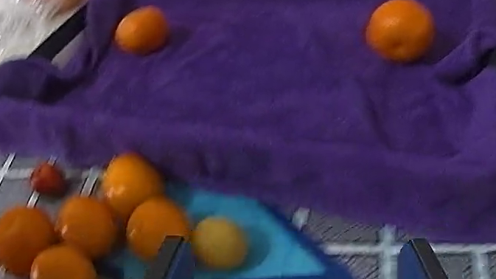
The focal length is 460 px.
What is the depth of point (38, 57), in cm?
31.5
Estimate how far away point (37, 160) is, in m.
0.274
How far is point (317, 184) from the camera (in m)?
0.210
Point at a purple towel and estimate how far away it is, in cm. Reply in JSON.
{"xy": [267, 97], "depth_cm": 28.3}
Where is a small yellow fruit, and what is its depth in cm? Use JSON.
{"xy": [217, 240], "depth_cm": 19.6}
